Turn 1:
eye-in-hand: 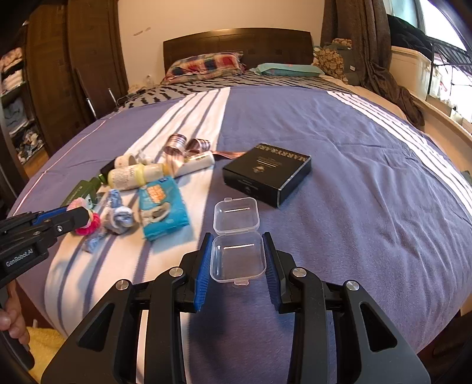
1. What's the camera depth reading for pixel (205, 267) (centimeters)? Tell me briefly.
Maybe 8.9 cm.
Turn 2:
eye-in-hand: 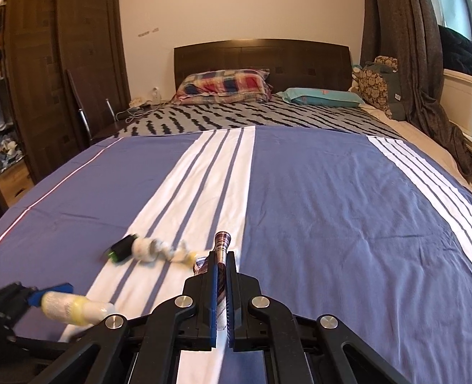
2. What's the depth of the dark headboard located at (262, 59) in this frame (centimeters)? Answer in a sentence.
The camera is 152.0 cm from the dark headboard located at (262, 59).
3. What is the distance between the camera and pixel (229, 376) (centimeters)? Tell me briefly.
Somewhere near 14.8 cm.
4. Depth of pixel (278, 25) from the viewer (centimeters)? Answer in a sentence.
It's 139.8 cm away.
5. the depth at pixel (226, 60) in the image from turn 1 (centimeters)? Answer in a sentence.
The depth is 111.4 cm.
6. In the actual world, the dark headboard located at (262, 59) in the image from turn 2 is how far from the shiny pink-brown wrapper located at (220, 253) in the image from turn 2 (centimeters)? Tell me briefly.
approx 178.9 cm
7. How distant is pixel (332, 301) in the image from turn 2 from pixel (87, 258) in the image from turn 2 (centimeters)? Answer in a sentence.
That's roughly 35.7 cm.
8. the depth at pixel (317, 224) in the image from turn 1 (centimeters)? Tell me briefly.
Estimated at 14.3 cm.
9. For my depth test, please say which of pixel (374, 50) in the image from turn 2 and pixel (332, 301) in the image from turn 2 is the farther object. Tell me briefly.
Pixel (374, 50) in the image from turn 2, I'd say.
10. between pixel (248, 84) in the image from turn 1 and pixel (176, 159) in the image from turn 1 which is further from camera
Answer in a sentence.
Pixel (248, 84) in the image from turn 1 is deeper.
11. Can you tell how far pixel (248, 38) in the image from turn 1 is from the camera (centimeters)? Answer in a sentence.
The depth is 122.5 cm.
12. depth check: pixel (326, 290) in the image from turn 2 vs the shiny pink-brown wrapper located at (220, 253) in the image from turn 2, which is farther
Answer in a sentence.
Pixel (326, 290) in the image from turn 2 is farther.
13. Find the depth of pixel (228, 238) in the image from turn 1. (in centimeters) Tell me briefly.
Approximately 12.5 cm.
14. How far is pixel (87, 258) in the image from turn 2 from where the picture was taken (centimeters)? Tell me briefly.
28.7 cm or so.
